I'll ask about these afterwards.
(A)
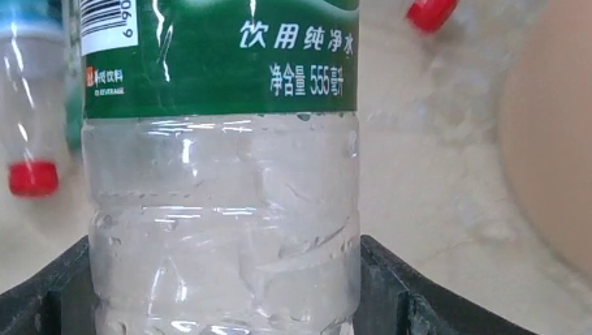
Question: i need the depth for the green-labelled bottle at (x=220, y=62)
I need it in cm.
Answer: 10.4 cm

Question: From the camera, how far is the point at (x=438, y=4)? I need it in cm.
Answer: 36.1 cm

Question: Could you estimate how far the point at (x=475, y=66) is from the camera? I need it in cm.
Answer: 39.3 cm

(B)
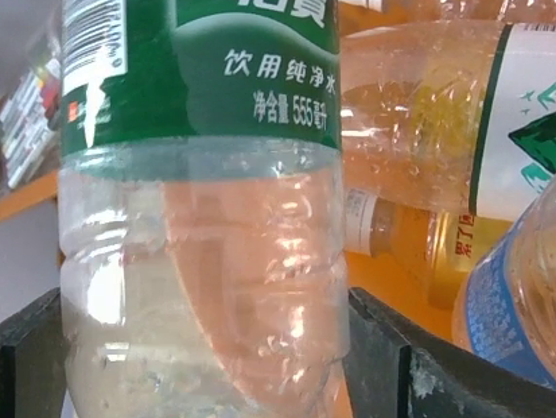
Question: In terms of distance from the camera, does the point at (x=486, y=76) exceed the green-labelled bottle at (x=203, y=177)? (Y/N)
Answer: Y

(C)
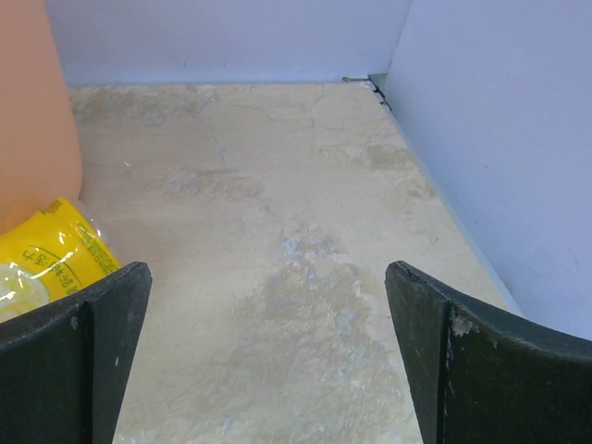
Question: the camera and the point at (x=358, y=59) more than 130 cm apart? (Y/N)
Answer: N

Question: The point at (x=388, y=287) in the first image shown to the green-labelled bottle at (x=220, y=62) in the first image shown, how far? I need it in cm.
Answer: 5.4 cm

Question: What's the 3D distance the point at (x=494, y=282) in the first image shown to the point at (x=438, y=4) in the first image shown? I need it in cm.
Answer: 17.5 cm

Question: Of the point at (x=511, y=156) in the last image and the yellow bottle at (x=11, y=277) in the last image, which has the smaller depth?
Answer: The yellow bottle at (x=11, y=277) in the last image

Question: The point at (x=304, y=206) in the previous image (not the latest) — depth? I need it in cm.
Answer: 11.2 cm

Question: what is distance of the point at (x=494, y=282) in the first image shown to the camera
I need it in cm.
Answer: 36.0 cm

